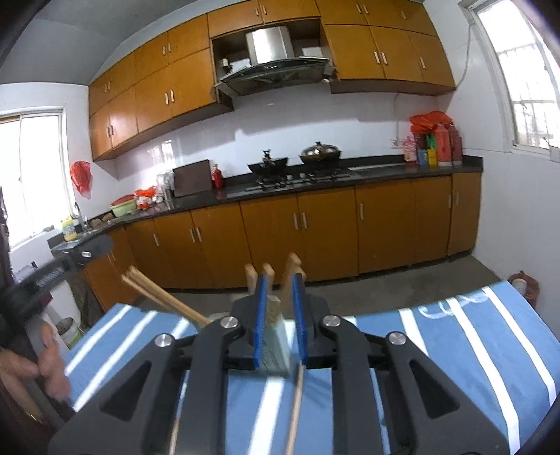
Could you tell me how far apart the point at (97, 173) and the thin wooden stick at (296, 403) really are?
Answer:
2.650 m
what is distance of the point at (113, 317) to the camera
Answer:
0.481 m
Now find how far the holder at (277, 336) is from the point at (361, 167).
Answer:
1.750 m
Check whether the distance from the camera to the thin wooden stick at (296, 403) exceeds 0.6 m.
Answer:
No
From the camera's point of view, is the holder at (277, 336) or the point at (144, 261) farther away?
Answer:
The point at (144, 261)
